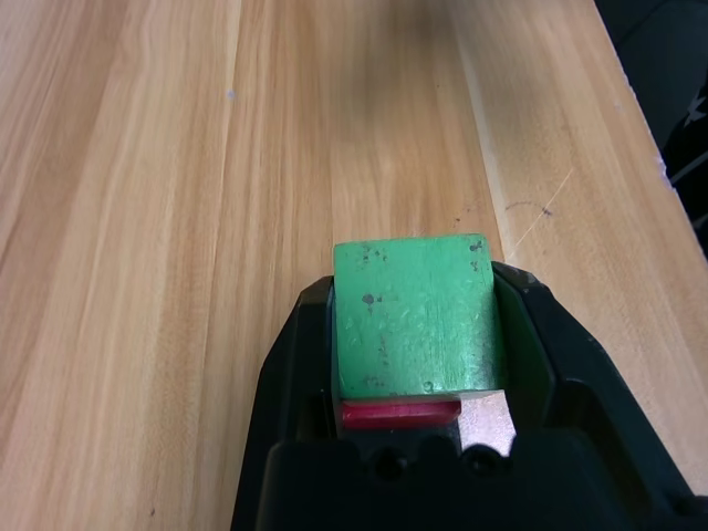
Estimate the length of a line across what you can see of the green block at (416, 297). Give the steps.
True span ≈ 4.1 cm
Endpoints: (412, 239), (423, 396)
Span in pixels = √((423 − 412)² + (396 − 239)²) = 157 px
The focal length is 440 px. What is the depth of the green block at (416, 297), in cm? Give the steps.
Distance from the camera = focal length × true span ÷ span in pixels = 440 × 4.1 ÷ 157 = 11.5 cm
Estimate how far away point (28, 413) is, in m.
0.182
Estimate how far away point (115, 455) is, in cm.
17.4
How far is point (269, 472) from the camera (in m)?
0.062
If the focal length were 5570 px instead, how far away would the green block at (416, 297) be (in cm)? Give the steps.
Distance from the camera = focal length × true span ÷ span in pixels = 5570 × 4.1 ÷ 157 = 145.5 cm
